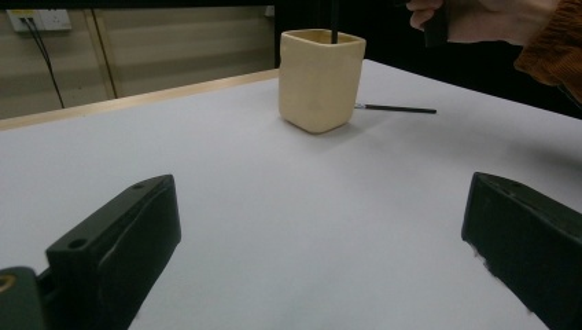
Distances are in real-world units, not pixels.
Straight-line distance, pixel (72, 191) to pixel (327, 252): 22.5 cm.
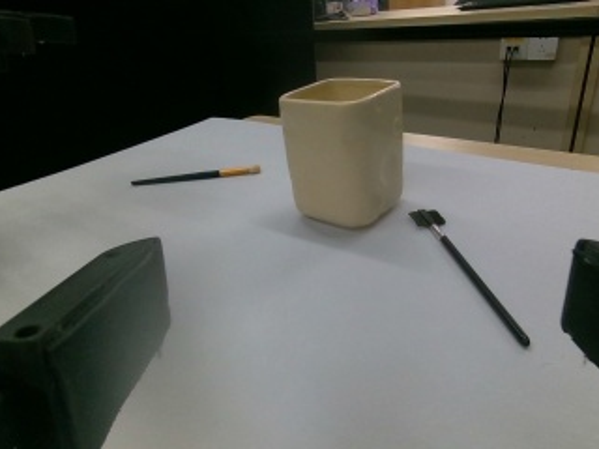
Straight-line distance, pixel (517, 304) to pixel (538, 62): 132.2 cm.
